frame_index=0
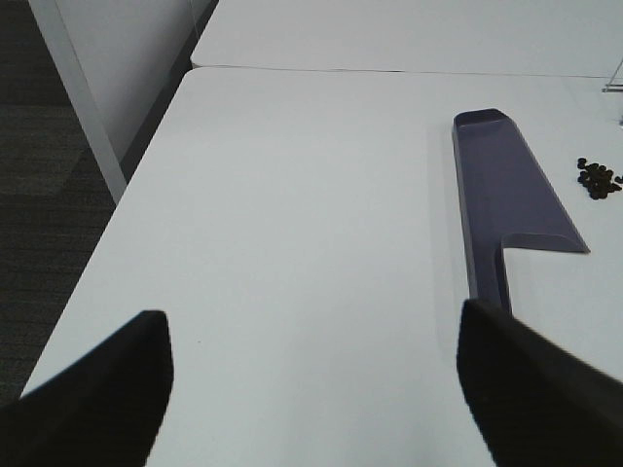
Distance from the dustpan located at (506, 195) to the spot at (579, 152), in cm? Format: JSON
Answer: {"estimate_cm": 12.0}
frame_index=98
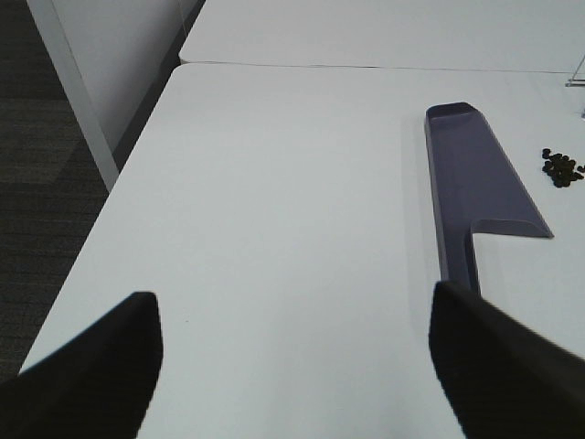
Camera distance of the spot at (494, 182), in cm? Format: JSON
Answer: {"estimate_cm": 50.5}
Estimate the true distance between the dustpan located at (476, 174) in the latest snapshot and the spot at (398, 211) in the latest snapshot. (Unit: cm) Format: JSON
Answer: {"estimate_cm": 11.1}
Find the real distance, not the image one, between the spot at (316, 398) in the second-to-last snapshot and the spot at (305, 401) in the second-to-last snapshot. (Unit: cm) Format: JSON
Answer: {"estimate_cm": 0.9}
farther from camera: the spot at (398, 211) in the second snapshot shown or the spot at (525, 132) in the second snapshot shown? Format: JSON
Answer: {"estimate": "spot at (525, 132) in the second snapshot shown"}
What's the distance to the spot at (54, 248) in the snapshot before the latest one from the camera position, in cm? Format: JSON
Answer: {"estimate_cm": 141.2}
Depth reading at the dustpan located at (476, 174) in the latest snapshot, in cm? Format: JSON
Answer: {"estimate_cm": 51.5}
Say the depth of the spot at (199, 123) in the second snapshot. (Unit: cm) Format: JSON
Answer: {"estimate_cm": 58.6}
